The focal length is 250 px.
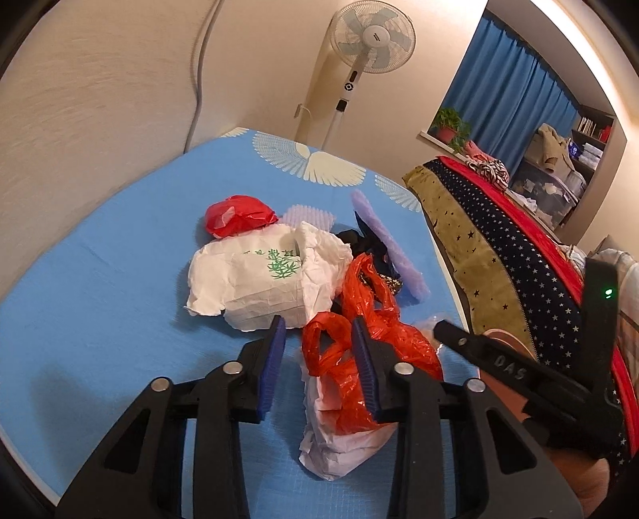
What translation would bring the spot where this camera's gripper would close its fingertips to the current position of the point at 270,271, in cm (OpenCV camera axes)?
(-3.3, -2.7, 3.7)

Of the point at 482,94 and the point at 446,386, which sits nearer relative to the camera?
the point at 446,386

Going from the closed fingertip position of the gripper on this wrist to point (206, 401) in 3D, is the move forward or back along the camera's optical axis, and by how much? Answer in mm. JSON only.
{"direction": "back", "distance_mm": 73}

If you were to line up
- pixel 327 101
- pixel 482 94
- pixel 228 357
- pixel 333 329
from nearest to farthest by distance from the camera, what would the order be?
pixel 333 329, pixel 228 357, pixel 327 101, pixel 482 94

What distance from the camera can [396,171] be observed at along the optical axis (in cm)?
156.2

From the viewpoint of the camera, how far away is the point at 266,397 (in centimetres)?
7.2

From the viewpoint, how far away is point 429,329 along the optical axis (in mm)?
201

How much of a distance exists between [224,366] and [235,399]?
14 mm

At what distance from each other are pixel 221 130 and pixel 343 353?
51.0cm

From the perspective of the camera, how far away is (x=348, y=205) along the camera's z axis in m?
0.41

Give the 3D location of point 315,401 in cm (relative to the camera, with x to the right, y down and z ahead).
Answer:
(-0.2, 7.7, 11.9)

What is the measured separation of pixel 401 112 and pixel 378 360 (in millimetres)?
1628

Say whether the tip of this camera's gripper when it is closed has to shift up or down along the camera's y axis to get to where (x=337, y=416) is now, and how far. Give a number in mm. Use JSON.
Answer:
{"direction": "down", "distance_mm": 51}

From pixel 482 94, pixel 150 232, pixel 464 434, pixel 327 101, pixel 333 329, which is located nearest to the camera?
pixel 464 434

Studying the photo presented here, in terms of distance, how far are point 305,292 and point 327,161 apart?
422mm

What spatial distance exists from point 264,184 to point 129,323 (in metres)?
0.28

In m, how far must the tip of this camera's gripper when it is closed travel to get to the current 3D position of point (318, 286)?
0.05

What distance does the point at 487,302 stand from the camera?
476 mm

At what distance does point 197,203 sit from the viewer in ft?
0.87

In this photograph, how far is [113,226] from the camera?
185mm

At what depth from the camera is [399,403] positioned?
6.4 cm

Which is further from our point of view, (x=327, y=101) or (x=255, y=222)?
(x=327, y=101)

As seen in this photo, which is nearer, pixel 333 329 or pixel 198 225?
pixel 333 329

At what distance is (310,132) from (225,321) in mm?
1537

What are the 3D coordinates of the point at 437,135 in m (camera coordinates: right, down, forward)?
(0.907, -0.971, 1.562)

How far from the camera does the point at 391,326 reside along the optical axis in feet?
0.53

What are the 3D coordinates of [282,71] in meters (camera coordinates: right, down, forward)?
(-0.119, -0.608, 0.610)
